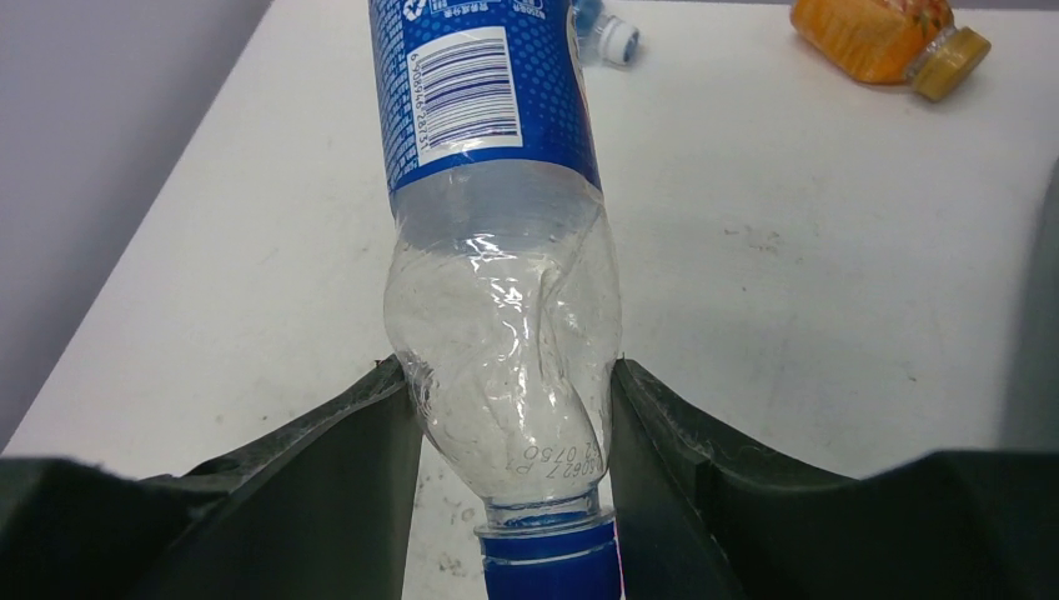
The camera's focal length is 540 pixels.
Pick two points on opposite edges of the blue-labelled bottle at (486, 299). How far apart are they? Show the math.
Physical size ≈ 5.3 cm
Opposite edges: (385, 305), (618, 293)
Apparent size = √((618 − 385)² + (305 − 293)²) = 233 px
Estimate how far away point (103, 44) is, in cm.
53.4
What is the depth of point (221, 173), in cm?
55.3
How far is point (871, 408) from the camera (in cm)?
30.6
